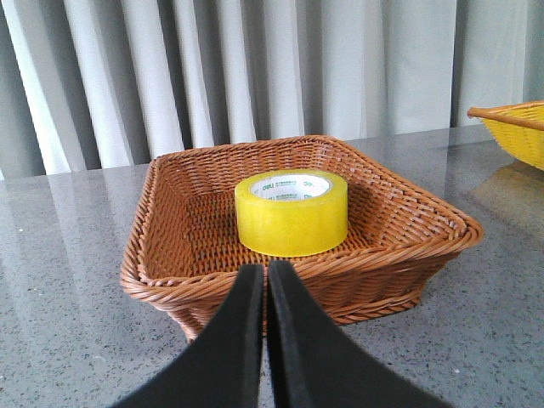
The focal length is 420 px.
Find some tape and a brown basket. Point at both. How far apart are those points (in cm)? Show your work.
Tape: pixel (291, 213), depth ≈ 35.5 cm
Brown basket: pixel (169, 280), depth ≈ 23.8 cm
Gap across the image ≈ 8.0 cm
Depth gap = 35.5 - 23.8 = 11.7 cm
Straight-line distance = √(gap across the image² + depth gap²) = √(8.0² + 11.7²) = 14.2 cm
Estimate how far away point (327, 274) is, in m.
0.248
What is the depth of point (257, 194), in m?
0.417
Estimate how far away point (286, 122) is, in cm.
77.9
